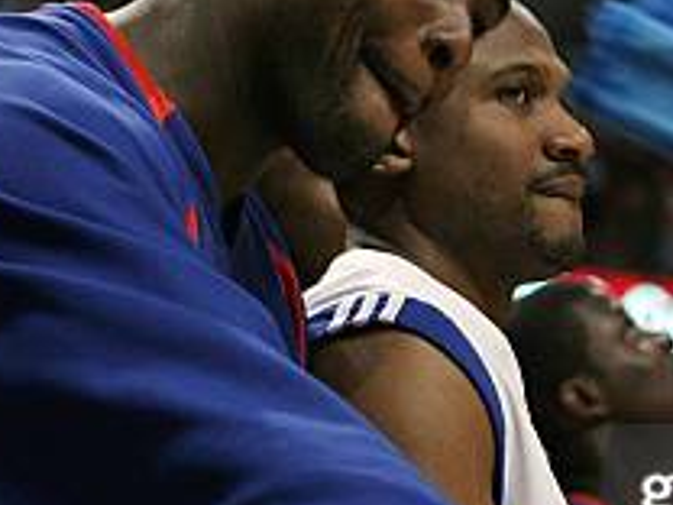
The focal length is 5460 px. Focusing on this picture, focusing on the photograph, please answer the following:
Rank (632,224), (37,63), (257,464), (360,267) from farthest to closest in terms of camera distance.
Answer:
(632,224) > (360,267) > (37,63) > (257,464)

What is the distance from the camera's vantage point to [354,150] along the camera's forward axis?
3.76 m

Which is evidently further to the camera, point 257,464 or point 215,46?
point 215,46

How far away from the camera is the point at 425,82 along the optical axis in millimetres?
3693

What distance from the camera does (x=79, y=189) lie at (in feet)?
9.99

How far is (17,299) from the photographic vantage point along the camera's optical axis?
9.63 feet

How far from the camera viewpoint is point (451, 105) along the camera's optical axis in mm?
6056

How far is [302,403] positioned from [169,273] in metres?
0.17

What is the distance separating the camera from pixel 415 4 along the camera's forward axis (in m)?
3.67

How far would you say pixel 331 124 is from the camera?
373 centimetres

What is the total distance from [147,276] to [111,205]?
12cm

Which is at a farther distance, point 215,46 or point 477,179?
point 477,179

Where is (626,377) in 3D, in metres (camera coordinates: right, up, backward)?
(0.42, -0.18, -7.89)

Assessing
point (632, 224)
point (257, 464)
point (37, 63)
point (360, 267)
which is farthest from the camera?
point (632, 224)

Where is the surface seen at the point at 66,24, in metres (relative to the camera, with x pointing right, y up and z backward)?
(-0.18, 0.15, -3.71)

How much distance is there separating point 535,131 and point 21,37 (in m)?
2.56

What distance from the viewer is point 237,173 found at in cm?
391

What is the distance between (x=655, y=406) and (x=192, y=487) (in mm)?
5139

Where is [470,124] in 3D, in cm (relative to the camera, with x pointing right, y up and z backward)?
(15, 14, -605)

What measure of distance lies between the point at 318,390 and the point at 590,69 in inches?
10.8

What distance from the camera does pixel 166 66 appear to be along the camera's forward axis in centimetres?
387

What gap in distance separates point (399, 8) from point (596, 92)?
2.19 ft

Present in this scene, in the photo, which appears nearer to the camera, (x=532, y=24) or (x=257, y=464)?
(x=257, y=464)
